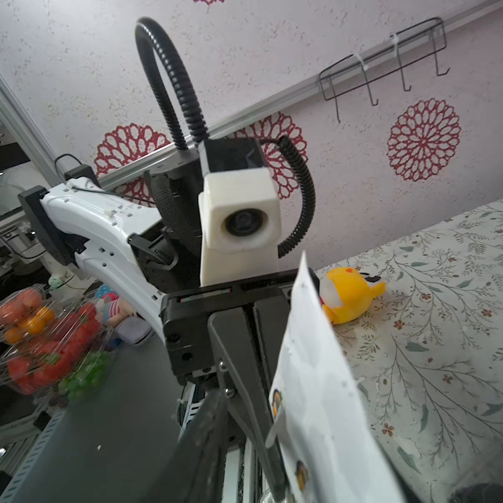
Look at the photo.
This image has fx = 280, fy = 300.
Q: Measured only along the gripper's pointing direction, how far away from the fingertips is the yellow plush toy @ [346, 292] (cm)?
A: around 33.6 cm
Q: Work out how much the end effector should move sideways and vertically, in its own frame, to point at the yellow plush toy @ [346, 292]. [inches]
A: 4.5 in to the right; 7.5 in down
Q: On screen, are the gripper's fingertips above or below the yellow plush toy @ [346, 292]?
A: below
